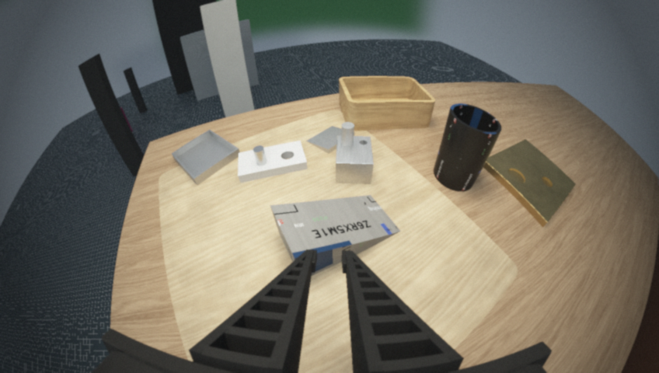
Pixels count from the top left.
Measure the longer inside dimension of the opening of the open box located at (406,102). Approx. 15.7 centimetres
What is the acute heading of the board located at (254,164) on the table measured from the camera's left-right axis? Approx. 15 deg
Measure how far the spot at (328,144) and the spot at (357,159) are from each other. Approx. 9.1 centimetres
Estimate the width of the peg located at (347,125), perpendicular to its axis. Approx. 1.7 centimetres
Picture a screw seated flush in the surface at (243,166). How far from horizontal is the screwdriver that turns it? Approx. 90 deg
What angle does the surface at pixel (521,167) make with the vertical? Approx. 89 deg
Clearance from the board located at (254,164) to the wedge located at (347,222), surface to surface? Approx. 8.9 centimetres
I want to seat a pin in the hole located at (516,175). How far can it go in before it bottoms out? Approx. 0.4 centimetres
